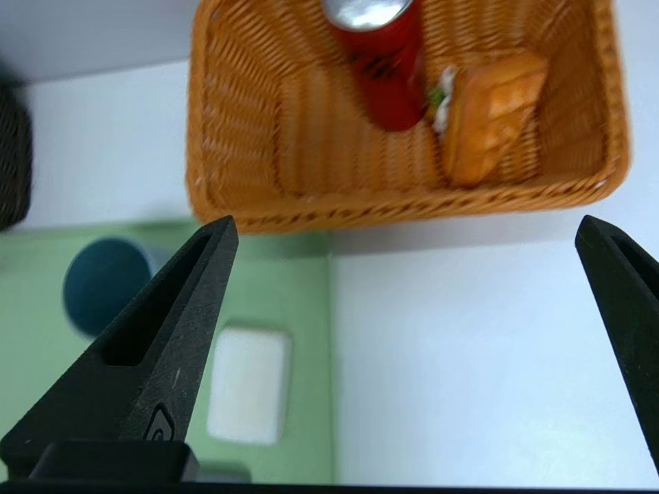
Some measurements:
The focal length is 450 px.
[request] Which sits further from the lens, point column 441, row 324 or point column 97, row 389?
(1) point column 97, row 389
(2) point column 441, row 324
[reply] 2
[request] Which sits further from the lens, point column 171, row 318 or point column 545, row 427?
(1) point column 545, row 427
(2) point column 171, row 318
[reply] 1
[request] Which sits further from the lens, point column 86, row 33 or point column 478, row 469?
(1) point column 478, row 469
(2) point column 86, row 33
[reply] 2
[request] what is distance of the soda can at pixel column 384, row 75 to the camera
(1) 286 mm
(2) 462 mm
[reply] 1
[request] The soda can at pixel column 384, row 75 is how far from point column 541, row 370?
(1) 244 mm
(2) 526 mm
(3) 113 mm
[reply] 1
